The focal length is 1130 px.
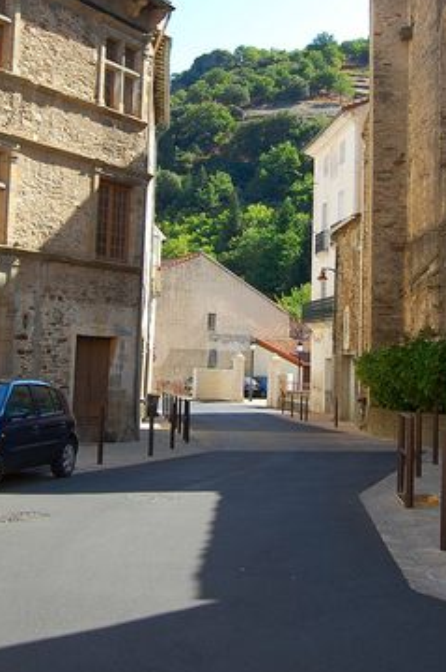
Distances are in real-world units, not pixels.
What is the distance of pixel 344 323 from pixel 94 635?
32999 mm

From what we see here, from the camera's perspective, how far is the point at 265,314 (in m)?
68.0

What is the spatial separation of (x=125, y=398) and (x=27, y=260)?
448cm

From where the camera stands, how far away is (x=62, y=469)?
1649 centimetres

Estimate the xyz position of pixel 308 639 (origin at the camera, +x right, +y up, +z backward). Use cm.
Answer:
(48, -169, -651)

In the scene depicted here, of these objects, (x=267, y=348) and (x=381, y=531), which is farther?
(x=267, y=348)

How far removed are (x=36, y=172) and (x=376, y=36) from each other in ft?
42.9

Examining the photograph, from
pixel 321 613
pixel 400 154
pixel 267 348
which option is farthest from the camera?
pixel 267 348

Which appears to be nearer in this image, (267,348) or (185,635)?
(185,635)

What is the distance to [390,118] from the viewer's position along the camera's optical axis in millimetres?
32056

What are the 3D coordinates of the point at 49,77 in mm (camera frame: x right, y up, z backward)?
(-3741, 5548, -23881)

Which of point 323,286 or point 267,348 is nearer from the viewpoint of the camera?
point 323,286

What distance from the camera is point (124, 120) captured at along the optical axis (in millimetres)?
26090

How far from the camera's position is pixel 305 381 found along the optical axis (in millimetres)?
61009

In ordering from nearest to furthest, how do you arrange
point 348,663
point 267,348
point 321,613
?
point 348,663, point 321,613, point 267,348

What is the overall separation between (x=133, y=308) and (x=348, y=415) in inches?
657

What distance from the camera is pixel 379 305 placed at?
31485 mm

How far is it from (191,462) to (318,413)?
27.6 m

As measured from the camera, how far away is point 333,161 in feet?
178

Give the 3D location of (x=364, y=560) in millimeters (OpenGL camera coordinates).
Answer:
(1160, -1823, -9415)

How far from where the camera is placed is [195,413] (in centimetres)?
4591

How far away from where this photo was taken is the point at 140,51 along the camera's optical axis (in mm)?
26863

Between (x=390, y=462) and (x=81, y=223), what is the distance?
8676 mm
